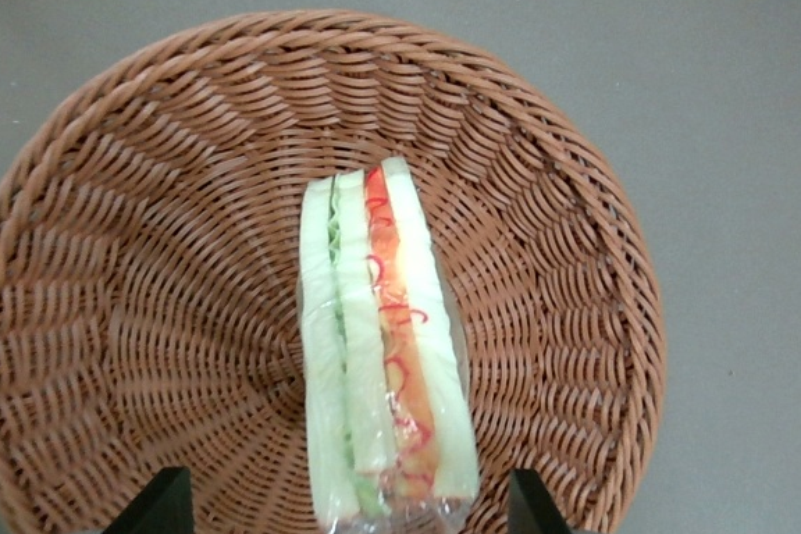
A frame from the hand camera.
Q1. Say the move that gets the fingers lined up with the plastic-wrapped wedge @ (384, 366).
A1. right 0.4 inches, then up 1.3 inches

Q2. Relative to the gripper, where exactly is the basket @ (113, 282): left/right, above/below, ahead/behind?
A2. left 4.8 inches, then up 1.8 inches, then forward 4.1 inches

